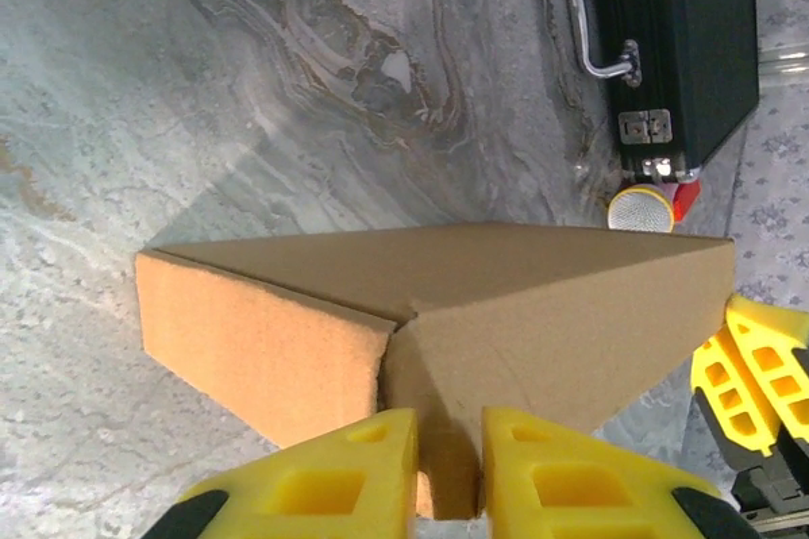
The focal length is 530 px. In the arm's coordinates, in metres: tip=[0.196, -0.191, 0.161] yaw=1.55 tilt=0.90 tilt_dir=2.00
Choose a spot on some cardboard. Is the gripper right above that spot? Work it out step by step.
Cardboard: pixel (554, 323)
Spot straight below the gripper: (248, 354)
Gap right in the image ≈ 0.043 m
Gap up in the image ≈ 0.012 m
Image right, in the arm's axes = (cos(yaw), sin(yaw)) = (cos(1.55), sin(1.55)) = (0.021, 1.000)
Image up, in the arm's axes = (-sin(yaw), cos(yaw)) = (-1.000, 0.021)
Move = gap right × image right + gap up × image up = 0.043 × (0.021, 1.000) + 0.012 × (-1.000, 0.021) = (-0.011, 0.043) m
New position = tip + move = (0.196, -0.191) + (-0.011, 0.043) = (0.185, -0.148) m
Length of the move = √((-0.011)² + 0.043²) = 0.044 m
Lined up (within 0.02 m)? 0.044 ≥ 0.02, so no
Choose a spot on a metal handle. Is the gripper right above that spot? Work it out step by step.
Metal handle: pixel (625, 70)
Spot straight below the gripper: (248, 354)
Gap right in the image ≈ 0.331 m
Gap up in the image ≈ 0.130 m
Image right, in the arm's axes = (cos(yaw), sin(yaw)) = (cos(1.55), sin(1.55)) = (0.021, 1.000)
Image up, in the arm's axes = (-sin(yaw), cos(yaw)) = (-1.000, 0.021)
Move = gap right × image right + gap up × image up = 0.331 × (0.021, 1.000) + 0.130 × (-1.000, 0.021) = (-0.123, 0.334) m
New position = tip + move = (0.196, -0.191) + (-0.123, 0.334) = (0.073, 0.143) m
Length of the move = √((-0.123)² + 0.334²) = 0.356 m
Lined up (within 0.02 m)? 0.356 ≥ 0.02, so no
